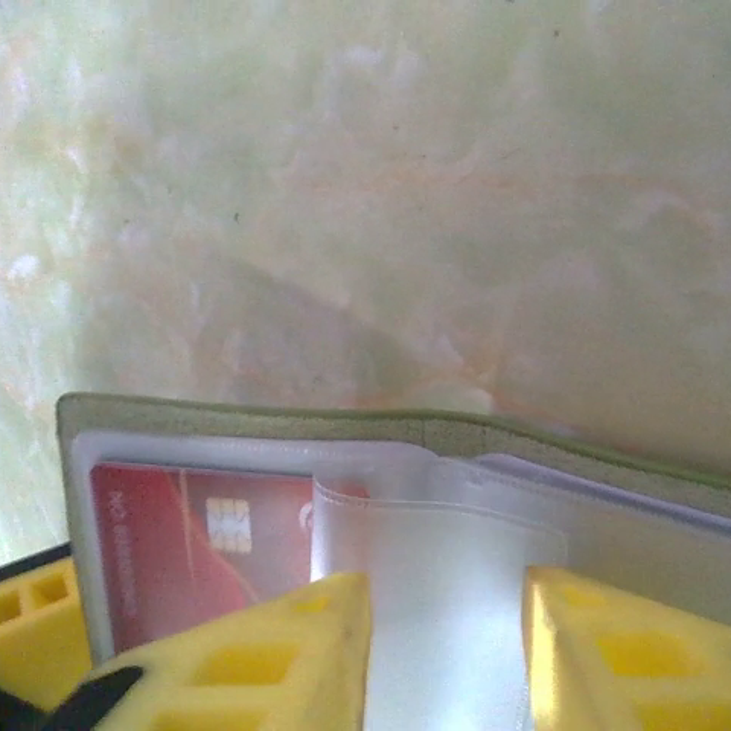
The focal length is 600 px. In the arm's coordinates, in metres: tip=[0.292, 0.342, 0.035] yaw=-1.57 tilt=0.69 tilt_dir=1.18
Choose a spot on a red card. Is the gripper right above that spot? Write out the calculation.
Red card: pixel (198, 544)
Where the gripper would land: (479, 573)
Offset right in the picture: about -0.048 m
Offset up in the picture: about 0.001 m
Picture right, in the arm's axes = (cos(yaw), sin(yaw)) = (cos(-1.57), sin(-1.57)) = (0.001, -1.000)
Picture up, in the arm's axes = (-sin(yaw), cos(yaw)) = (1.000, 0.001)
Move = offset right * picture right + offset up * picture up = -0.048 * (0.001, -1.000) + 0.001 * (1.000, 0.001) = (0.001, 0.048) m
Target = tip + move = (0.292, 0.342) + (0.001, 0.048) = (0.293, 0.390) m
Distance to move = sqrt(0.001^2 + 0.048^2) = 0.048 m
Lined up (within 0.02 m)? 0.048 >= 0.02, so no
